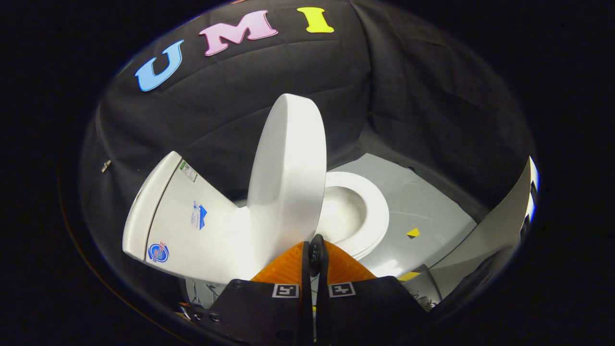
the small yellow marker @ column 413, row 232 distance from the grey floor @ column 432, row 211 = 18.6 centimeters
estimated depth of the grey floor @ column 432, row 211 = 65.2 centimeters
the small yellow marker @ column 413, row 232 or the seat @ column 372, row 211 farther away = The small yellow marker
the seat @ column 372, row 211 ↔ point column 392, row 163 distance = 70.0 centimeters
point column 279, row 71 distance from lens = 56.6 centimeters
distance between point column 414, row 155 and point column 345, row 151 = 50.4 centimeters
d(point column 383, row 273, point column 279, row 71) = 116.3 centimeters
